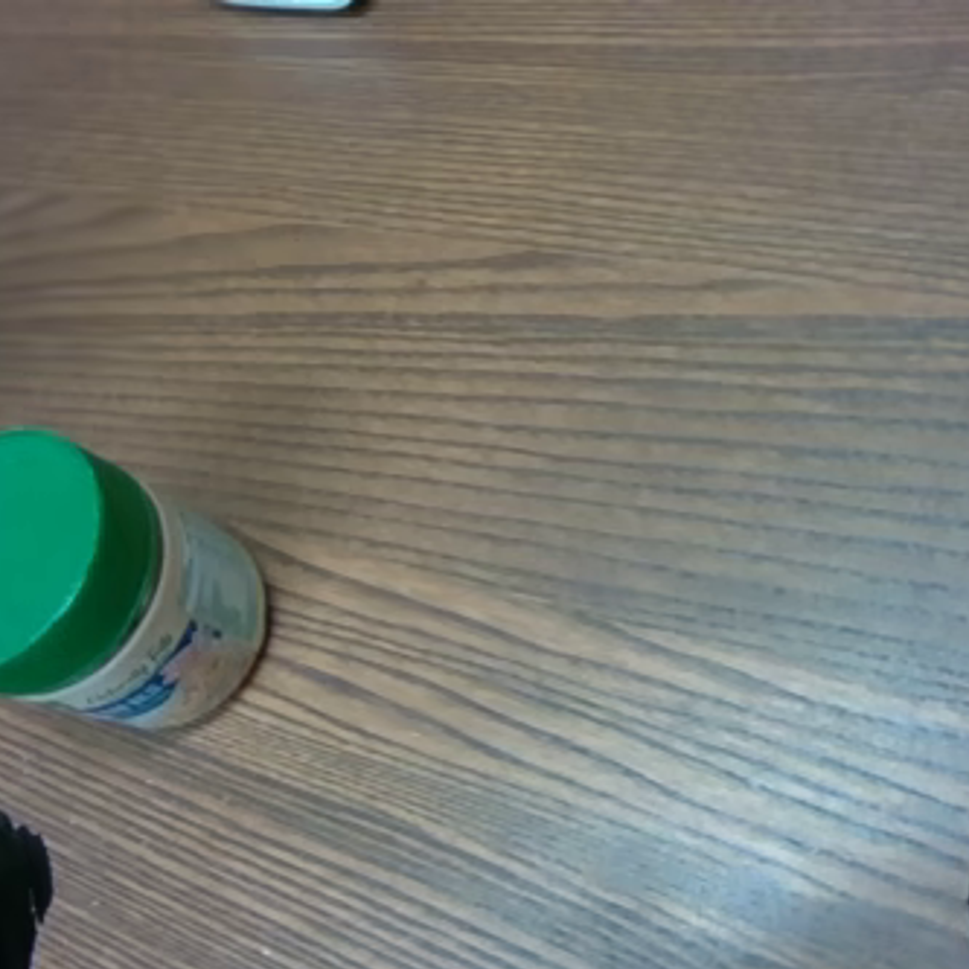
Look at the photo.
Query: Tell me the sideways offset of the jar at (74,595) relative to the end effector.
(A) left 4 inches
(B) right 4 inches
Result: A
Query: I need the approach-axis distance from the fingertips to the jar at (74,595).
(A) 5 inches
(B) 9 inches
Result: A
